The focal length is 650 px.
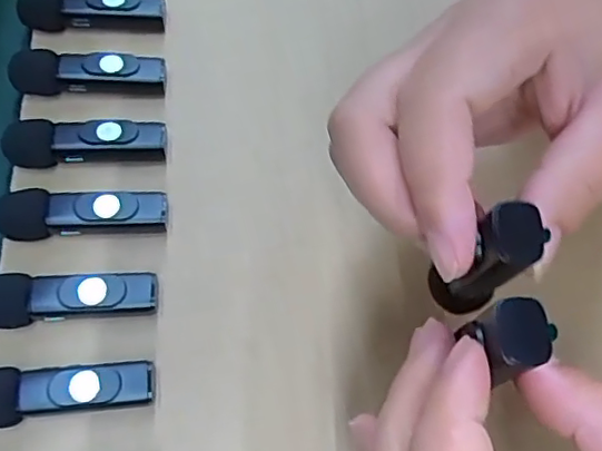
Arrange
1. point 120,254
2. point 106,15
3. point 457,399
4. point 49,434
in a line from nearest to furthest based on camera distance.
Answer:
1. point 457,399
2. point 49,434
3. point 120,254
4. point 106,15

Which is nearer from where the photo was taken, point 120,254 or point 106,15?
point 120,254

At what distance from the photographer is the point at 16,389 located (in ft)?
0.751

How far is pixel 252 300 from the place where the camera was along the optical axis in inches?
10.10

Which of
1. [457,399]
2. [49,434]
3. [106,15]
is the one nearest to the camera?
[457,399]

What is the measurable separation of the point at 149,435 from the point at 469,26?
0.575 feet

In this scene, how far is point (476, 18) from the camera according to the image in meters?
0.168

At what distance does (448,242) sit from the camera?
15.4 centimetres

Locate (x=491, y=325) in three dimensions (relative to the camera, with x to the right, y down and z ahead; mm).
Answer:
(47, 25, 161)

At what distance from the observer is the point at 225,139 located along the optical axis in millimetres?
285

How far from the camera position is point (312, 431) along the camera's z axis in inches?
9.42

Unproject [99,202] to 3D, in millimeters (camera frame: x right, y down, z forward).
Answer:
(-78, -9, 255)

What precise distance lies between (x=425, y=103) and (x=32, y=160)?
181mm

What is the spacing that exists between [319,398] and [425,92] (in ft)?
0.430

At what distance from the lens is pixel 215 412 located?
243mm

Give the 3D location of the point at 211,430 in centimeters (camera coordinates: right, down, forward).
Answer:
(-3.2, 7.4, 24.1)

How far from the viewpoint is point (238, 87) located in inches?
11.56

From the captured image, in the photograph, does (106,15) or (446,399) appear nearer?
(446,399)

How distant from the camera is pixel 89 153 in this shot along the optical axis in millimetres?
269

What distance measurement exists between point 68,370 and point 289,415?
80 millimetres

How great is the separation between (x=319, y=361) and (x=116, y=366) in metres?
0.074

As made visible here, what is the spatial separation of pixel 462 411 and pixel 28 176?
207mm

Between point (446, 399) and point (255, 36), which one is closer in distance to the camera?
point (446, 399)
